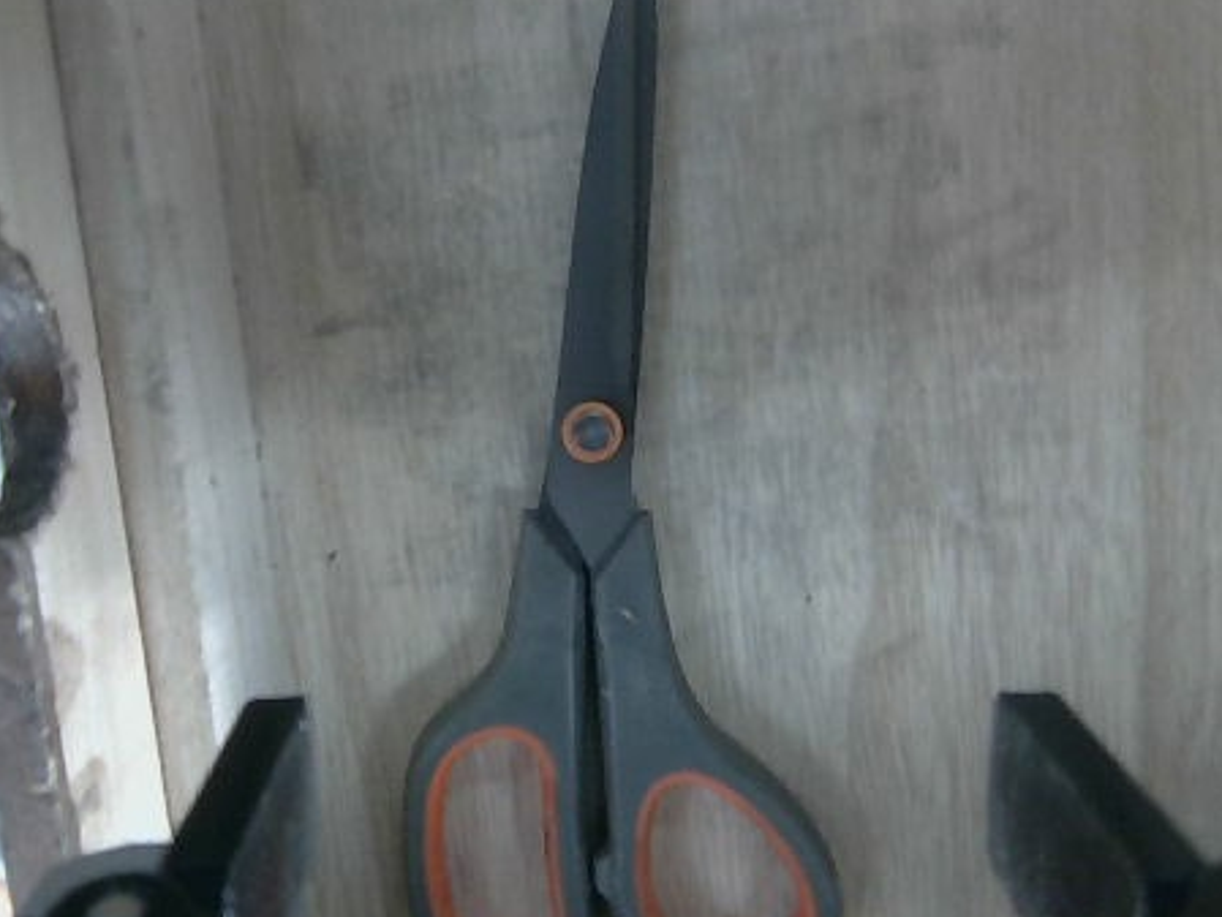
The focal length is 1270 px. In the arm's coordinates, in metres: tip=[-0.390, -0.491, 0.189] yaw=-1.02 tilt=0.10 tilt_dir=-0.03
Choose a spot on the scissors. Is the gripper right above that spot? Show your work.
Scissors: at (597, 665)
Spot straight below the gripper: (616, 596)
Gap right in the image ≈ -0.003 m
Gap up in the image ≈ -0.013 m
Image right, in the arm's axes = (cos(yaw), sin(yaw)) = (cos(-1.02), sin(-1.02)) = (0.523, -0.852)
Image up, in the arm's axes = (-sin(yaw), cos(yaw)) = (0.852, 0.523)
Move = gap right * image right + gap up * image up = -0.003 * (0.523, -0.852) + (-0.013) * (0.852, 0.523) = (-0.013, -0.004) m
Target = tip + move = (-0.390, -0.491) + (-0.013, -0.004) = (-0.403, -0.495) m
Distance to move = sqrt((-0.013)^2 + (-0.004)^2) = 0.014 m
Lined up (within 0.02 m)? 0.014 < 0.02, so yes
